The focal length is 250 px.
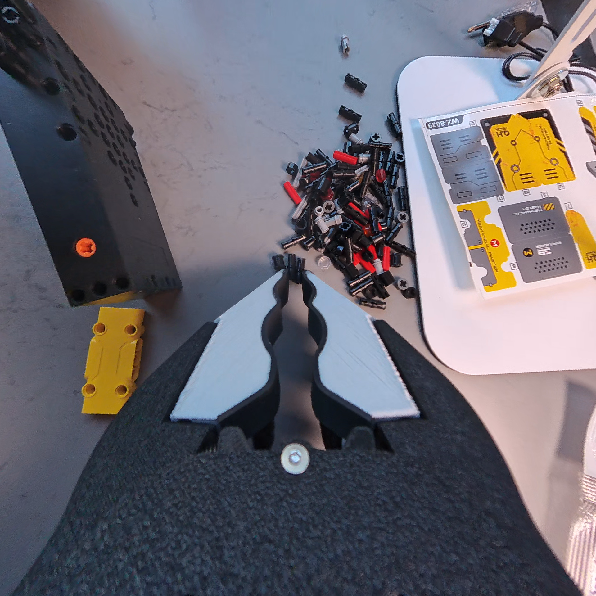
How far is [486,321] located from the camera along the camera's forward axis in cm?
15.8

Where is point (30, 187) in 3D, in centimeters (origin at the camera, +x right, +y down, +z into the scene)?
(-9.6, -4.0, 9.0)

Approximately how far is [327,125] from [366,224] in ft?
0.262

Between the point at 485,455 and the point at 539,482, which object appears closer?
the point at 485,455

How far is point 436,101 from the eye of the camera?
0.178 metres

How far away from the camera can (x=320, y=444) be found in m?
0.144

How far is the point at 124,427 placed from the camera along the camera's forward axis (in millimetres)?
61

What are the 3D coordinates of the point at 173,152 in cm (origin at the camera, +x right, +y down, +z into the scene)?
(-8.1, -9.5, 16.3)

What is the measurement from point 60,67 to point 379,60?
0.196 metres

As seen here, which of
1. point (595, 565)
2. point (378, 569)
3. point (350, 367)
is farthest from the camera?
point (595, 565)

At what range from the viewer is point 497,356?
0.155 meters

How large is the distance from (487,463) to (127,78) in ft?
0.874

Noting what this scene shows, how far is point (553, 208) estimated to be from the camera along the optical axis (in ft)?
0.530

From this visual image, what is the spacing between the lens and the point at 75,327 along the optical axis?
144mm

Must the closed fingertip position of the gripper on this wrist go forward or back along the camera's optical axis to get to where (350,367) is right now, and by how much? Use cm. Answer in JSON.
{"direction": "back", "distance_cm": 7.5}

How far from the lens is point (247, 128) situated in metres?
0.169

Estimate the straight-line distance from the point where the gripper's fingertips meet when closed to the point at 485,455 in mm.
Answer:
116

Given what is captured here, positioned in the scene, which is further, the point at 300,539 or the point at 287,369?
the point at 287,369

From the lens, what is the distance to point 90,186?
9.3cm

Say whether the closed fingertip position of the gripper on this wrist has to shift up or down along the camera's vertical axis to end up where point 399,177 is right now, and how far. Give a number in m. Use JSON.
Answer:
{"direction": "up", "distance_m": 0.069}

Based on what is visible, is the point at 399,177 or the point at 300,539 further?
the point at 399,177

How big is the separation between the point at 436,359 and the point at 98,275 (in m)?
0.180

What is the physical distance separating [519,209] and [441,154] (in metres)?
0.061

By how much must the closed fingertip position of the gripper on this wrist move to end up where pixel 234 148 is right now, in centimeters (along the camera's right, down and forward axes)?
(-4.2, -8.5, 1.4)

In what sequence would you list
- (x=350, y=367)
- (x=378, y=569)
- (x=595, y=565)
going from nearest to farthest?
(x=378, y=569) < (x=350, y=367) < (x=595, y=565)

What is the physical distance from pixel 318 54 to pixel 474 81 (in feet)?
0.379

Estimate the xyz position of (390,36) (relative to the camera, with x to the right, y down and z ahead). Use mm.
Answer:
(69, -196, 188)
